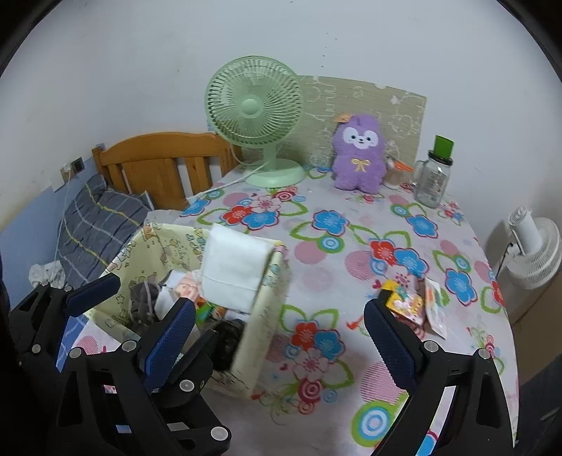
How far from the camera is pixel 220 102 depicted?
1.250 ft

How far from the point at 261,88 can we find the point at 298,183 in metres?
0.266

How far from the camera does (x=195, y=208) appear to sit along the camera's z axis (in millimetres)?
474

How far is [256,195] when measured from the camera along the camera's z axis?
505 millimetres

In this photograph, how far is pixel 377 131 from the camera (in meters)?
0.476

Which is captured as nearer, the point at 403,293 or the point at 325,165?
the point at 403,293

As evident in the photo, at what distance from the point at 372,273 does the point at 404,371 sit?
0.892 feet

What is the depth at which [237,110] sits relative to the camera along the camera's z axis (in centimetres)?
37.8

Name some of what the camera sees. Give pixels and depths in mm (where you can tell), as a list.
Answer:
- pale yellow fabric storage box (267,309): 178 mm
- white floor fan (534,249)
- small colourful packet (407,302): 244 mm
- green desk fan (255,112): 377 mm
- green lid (444,147): 368 mm
- purple plush toy (358,158): 475 mm

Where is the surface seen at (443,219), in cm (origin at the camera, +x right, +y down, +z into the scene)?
(41.1, -5.3, 42.8)

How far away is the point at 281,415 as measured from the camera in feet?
0.561

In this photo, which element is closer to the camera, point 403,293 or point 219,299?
point 219,299

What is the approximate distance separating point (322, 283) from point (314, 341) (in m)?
0.091

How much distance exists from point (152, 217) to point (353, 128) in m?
0.686

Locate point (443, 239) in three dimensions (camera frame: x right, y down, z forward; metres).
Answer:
(0.357, -0.003, 0.372)

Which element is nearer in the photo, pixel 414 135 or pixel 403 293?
pixel 403 293

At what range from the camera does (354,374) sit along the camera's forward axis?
0.202 m

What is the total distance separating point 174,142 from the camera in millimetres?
683
